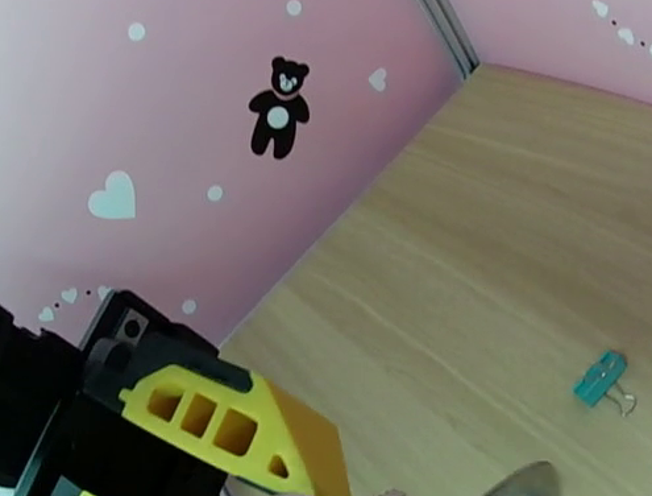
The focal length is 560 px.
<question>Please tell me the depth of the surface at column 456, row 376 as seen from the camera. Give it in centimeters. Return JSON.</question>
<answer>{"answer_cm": 55.1}</answer>
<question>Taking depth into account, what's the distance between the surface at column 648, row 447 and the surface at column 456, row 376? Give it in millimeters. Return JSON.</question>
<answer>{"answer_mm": 222}</answer>
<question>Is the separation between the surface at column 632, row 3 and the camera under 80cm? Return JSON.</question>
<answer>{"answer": true}</answer>
